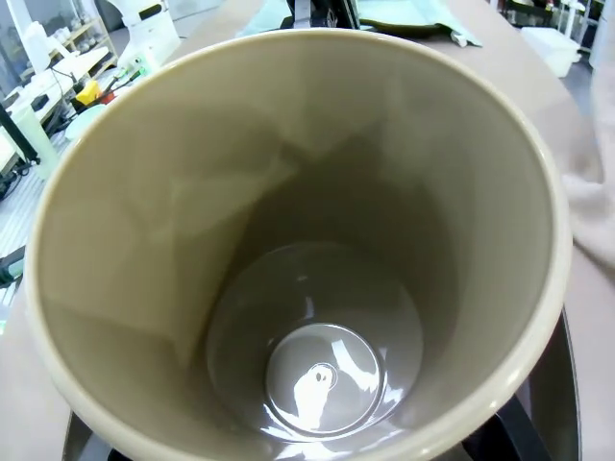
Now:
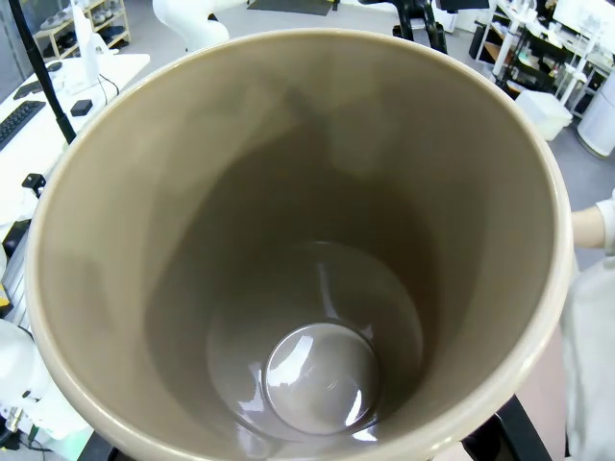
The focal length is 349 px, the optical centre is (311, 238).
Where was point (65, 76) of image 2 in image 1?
[32, 86]
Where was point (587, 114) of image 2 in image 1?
[595, 45]
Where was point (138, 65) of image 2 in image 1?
[96, 57]
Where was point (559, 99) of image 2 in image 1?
[563, 33]
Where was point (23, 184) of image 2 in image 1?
out of view
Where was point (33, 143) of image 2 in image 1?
out of view
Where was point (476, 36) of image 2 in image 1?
out of view
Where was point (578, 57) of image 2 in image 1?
out of view
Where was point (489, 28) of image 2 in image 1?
out of view
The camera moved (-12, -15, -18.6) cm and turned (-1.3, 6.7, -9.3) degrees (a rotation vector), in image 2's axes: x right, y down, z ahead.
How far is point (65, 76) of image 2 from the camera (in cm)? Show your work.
Same point in image 1: (32, 86)
Lens distortion: too large to triangulate
Depth by eye ≈ 93.1 cm
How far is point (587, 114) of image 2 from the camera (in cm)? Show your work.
Same point in image 1: (595, 45)
Lens distortion: too large to triangulate
Depth by eye ≈ 219.8 cm
